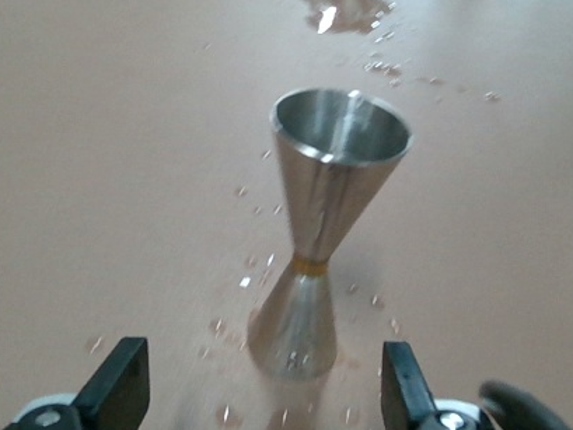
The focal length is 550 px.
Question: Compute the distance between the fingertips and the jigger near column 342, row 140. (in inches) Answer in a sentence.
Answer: The Euclidean distance from the gripper fingertips to the jigger is 3.3 inches.

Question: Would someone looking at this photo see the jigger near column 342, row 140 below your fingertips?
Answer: No.

